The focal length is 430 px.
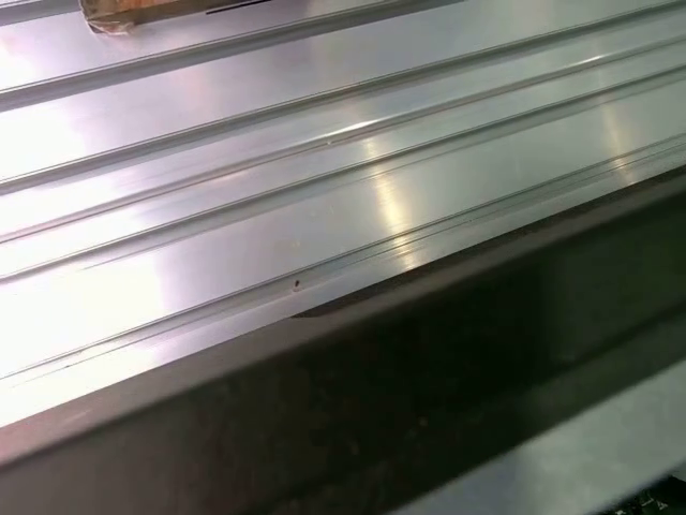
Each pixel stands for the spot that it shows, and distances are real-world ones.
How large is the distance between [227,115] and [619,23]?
232mm

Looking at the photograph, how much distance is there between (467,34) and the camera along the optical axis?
0.749 feet

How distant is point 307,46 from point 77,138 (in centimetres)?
11.7

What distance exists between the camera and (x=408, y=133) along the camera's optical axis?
22.0cm

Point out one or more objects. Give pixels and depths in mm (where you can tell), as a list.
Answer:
- ribbed desk (323,192): 218 mm
- case (429,387)

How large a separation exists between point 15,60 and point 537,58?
261 mm

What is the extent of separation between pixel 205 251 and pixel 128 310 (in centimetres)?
4.5

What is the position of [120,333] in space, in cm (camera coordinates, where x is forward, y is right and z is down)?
(20.0, -10.5, 3.3)

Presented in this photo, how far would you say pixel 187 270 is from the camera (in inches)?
8.03

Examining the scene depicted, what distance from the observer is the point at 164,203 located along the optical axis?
0.195m

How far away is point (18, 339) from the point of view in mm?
194

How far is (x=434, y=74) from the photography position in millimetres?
221

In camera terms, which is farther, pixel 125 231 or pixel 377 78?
pixel 377 78

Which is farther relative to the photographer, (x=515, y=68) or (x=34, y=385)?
(x=515, y=68)

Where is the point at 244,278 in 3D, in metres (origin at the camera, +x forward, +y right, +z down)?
(0.210, -0.048, 0.007)

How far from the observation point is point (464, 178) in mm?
232

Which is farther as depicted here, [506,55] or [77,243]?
[506,55]

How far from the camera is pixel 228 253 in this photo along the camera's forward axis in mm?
208
